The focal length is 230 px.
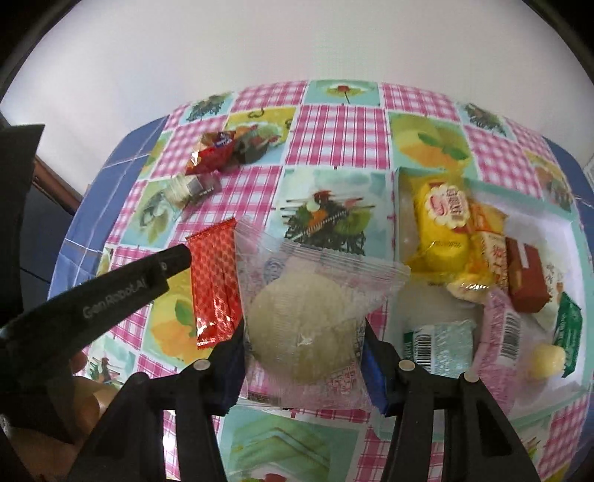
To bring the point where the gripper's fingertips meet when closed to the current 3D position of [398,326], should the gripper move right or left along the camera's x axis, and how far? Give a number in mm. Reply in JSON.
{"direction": "right", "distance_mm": 77}

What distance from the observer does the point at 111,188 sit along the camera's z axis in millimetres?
348

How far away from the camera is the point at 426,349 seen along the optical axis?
0.13 meters

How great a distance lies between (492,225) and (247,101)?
0.39m

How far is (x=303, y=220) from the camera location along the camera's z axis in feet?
0.73

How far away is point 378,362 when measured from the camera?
7.9 centimetres

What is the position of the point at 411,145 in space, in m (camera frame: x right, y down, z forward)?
(0.134, -0.141, 0.229)

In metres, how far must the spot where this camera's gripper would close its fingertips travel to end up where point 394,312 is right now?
0.09

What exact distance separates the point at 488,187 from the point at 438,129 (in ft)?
0.39

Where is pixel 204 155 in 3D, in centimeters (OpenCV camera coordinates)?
(-11.2, -12.2, 22.6)

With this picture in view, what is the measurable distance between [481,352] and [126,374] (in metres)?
0.35

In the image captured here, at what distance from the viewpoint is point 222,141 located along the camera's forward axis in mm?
227

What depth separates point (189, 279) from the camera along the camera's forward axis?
22.1cm

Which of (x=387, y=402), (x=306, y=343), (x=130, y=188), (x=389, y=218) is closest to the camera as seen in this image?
(x=387, y=402)

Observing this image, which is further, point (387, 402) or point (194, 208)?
point (194, 208)

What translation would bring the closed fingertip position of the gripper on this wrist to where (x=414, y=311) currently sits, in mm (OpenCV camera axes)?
(92, 5, 39)

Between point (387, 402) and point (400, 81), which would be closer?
point (387, 402)

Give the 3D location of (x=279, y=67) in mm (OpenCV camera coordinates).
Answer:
(-38, -337, 290)

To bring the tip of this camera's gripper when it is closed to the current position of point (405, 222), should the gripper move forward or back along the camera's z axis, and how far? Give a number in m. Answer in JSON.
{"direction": "forward", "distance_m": 0.037}

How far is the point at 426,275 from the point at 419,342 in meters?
0.05

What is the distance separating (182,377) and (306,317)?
0.184 ft

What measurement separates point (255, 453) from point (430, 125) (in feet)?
1.39

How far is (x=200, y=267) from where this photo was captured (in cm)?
20.3

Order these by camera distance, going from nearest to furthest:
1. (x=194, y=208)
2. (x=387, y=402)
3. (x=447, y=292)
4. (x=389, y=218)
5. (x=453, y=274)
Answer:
(x=387, y=402), (x=453, y=274), (x=447, y=292), (x=389, y=218), (x=194, y=208)

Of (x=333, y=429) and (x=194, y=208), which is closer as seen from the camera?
(x=333, y=429)

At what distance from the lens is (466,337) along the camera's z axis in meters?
0.13

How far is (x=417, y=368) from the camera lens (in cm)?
7.1
